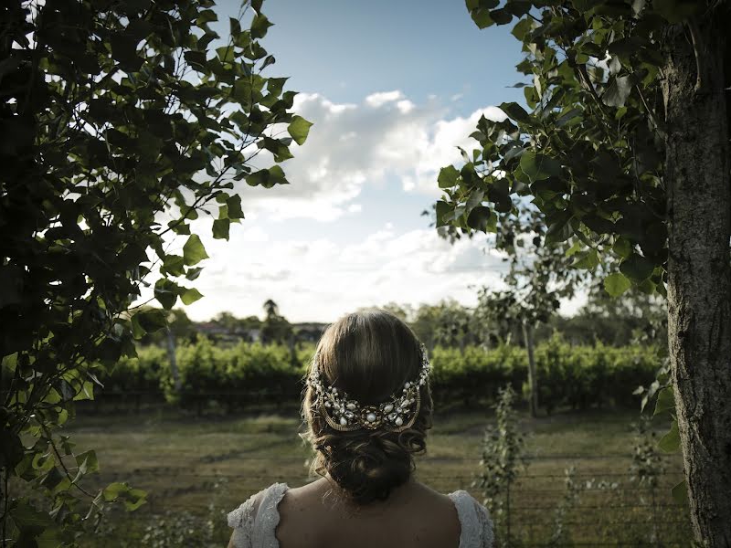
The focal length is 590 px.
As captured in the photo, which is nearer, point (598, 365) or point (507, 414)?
point (507, 414)

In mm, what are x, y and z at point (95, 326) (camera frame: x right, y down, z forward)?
(-897, 175, 1967)

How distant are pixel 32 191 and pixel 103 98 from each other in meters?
0.55

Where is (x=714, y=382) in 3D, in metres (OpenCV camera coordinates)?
(1.09, 0.34, 1.81)

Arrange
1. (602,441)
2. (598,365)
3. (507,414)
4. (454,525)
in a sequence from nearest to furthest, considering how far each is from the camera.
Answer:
(454,525), (507,414), (602,441), (598,365)

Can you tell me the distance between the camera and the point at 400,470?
1.89m

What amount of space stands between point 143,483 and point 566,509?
23.1 ft

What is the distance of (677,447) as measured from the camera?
7.20 feet

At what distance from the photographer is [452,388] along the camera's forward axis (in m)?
19.7

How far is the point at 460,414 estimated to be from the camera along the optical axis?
62.1ft

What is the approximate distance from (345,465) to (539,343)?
19.9 metres

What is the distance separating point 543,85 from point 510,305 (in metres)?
4.05

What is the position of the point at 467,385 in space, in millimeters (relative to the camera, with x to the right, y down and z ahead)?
(3427, 3761, 19605)

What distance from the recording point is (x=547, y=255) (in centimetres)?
656

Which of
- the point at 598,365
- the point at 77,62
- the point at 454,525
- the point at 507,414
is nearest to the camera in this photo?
the point at 77,62

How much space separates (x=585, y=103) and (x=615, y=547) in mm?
5235

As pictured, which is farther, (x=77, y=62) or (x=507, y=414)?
(x=507, y=414)

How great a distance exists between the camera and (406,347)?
6.23 feet

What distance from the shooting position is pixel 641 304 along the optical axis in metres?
19.5

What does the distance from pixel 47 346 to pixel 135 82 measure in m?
0.92

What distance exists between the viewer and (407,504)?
75.1 inches

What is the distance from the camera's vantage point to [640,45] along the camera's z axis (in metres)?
1.68

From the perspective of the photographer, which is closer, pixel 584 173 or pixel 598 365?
pixel 584 173
